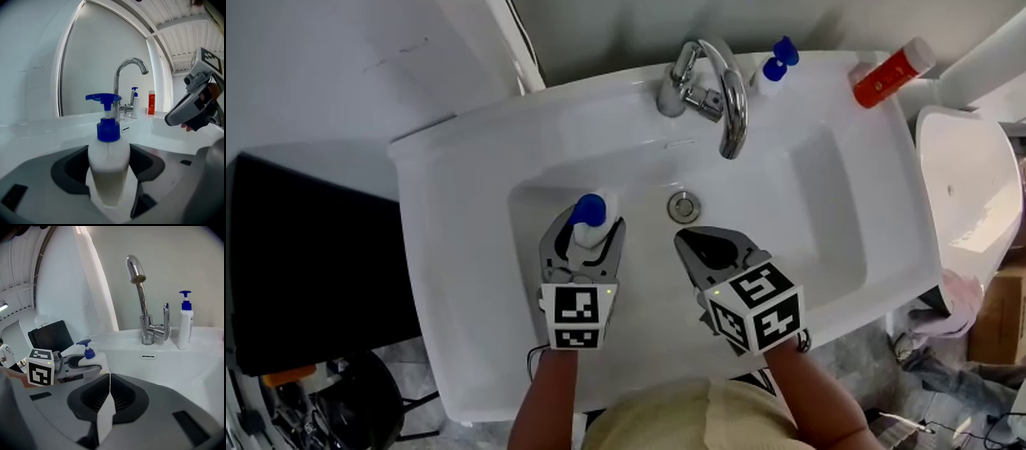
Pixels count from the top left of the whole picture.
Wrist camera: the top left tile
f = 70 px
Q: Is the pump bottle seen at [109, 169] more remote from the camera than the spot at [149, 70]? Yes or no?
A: no
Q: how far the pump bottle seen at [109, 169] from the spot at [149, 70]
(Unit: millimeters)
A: It comes to 1505 millimeters.
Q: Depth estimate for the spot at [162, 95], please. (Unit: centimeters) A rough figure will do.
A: 116 centimeters or so.
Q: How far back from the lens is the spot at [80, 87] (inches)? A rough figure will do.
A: Looks like 15 inches.
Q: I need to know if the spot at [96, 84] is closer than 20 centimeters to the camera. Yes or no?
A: no
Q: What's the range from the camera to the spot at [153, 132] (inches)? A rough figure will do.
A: It's roughly 16 inches from the lens.
